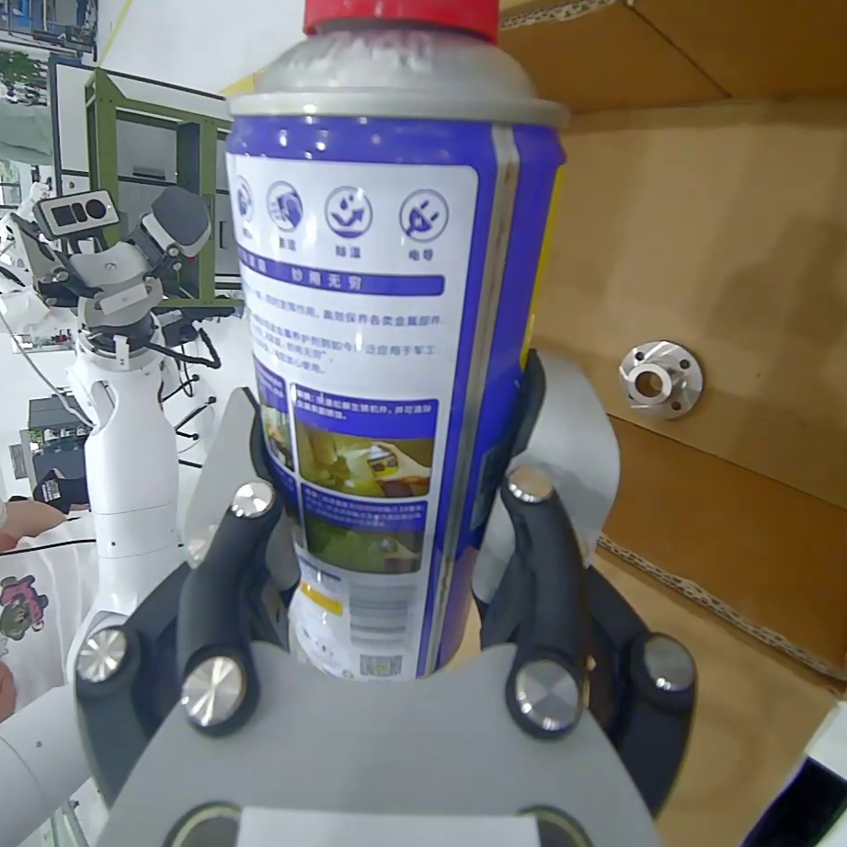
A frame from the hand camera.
Please work out how wide the round metal flange is.
around 0.052 m
Quick one: depth of the round metal flange?
around 0.310 m
